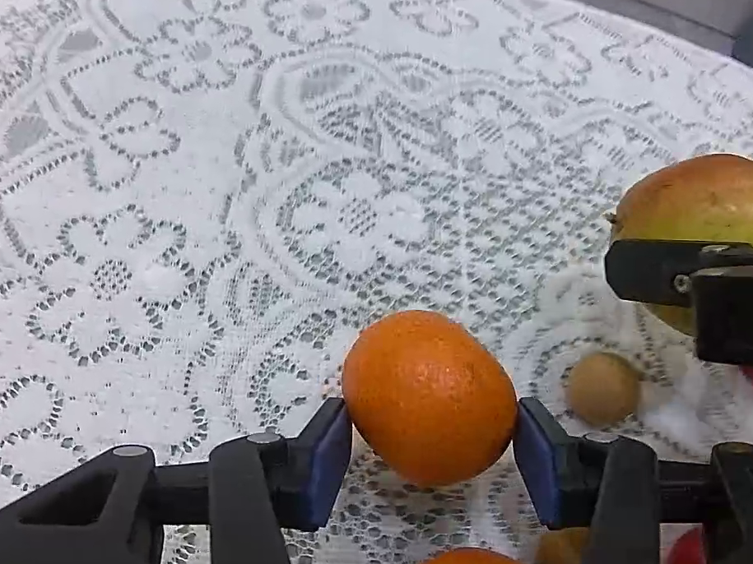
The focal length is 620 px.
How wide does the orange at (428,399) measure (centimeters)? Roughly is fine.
4 cm
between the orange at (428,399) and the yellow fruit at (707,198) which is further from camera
the yellow fruit
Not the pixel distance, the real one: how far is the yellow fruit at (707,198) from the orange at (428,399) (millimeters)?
107 mm
